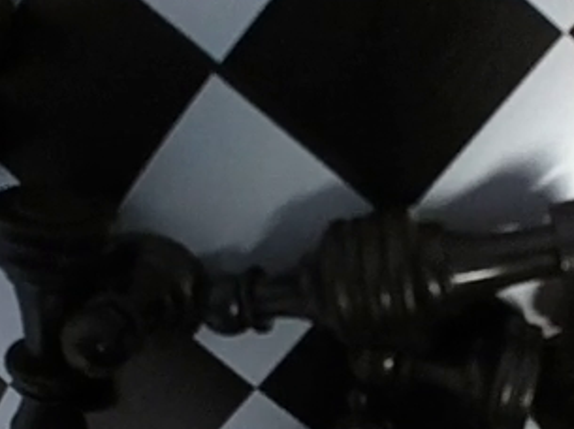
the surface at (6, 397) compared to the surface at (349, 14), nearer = the surface at (349, 14)
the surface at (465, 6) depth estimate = 7.4 centimeters
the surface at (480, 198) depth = 7.8 centimeters
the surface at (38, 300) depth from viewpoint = 8.0 centimeters
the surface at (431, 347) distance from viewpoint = 7.4 centimeters
